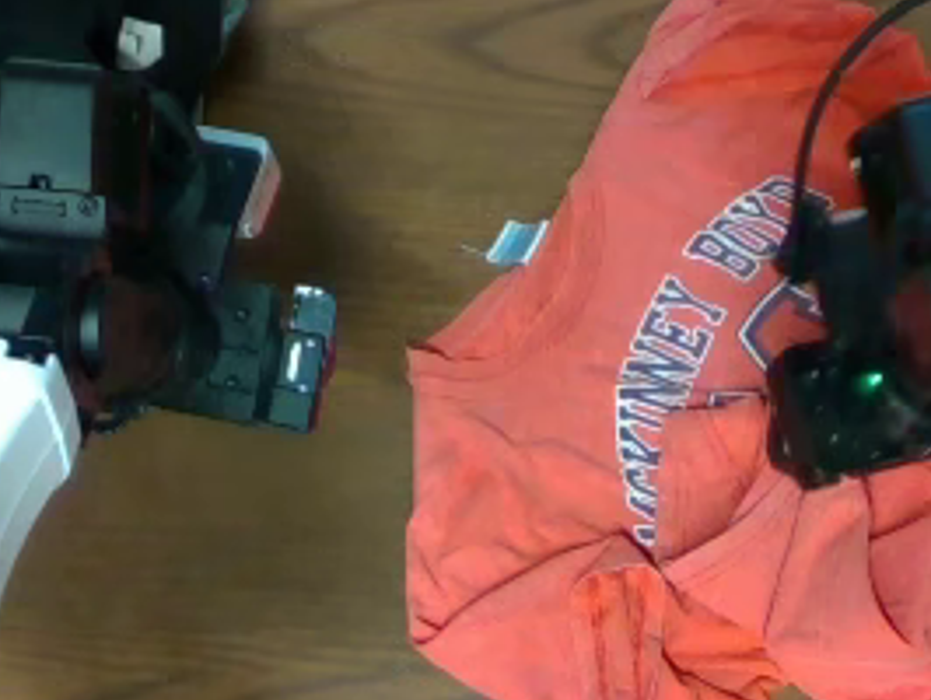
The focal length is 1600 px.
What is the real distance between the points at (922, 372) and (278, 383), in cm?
28.7
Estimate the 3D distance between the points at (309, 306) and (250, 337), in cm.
3.6
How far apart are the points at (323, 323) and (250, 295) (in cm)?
3.8
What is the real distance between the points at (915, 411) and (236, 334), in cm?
30.5
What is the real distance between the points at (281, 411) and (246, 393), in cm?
2.3
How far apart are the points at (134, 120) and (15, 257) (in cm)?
10.3
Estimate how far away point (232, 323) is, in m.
0.716
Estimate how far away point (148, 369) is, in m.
0.670
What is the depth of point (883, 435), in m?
0.746
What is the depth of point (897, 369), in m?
0.705
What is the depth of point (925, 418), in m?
0.713
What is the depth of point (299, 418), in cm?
73.2
